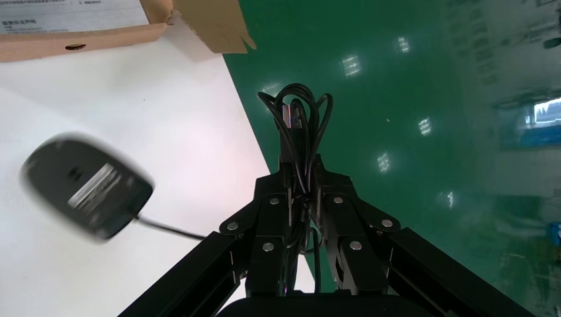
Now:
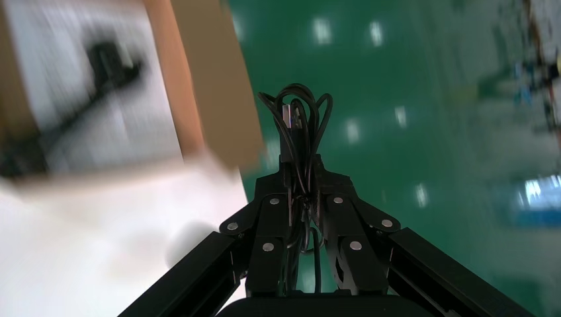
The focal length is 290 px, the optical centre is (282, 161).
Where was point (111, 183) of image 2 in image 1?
[66, 52]
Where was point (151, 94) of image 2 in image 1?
out of view
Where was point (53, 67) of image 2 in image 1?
out of view
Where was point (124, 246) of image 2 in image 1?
[98, 124]
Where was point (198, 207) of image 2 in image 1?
[179, 86]
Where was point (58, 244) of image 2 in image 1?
[16, 119]
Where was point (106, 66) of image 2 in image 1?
out of view
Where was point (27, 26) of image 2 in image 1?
out of view
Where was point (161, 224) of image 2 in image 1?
[137, 103]
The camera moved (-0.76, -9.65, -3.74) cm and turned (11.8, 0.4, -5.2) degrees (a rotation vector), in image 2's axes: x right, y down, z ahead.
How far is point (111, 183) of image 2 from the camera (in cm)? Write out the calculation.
Same point in image 1: (66, 52)
Lens distortion: small
With the camera's turn undone = (66, 52) rotated by (-11.8, -0.4, 5.2) degrees = (83, 98)
Disparity in y = 98 - 183 = -85 px
Pixels from centre = 98 - 161 = -63 px
Depth = (focal length * move down - pixels from centre * move ahead) / disparity = (290 * (-9.65) - (-63) * (-3.74)) / (-85) = (-2798.5 - 235.62) / (-85) = -3034.12 / (-85) = 35.7 cm
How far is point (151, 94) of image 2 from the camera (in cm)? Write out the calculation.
Same point in image 1: out of view, so can't triangulate
Estimated depth: about 39.2 cm
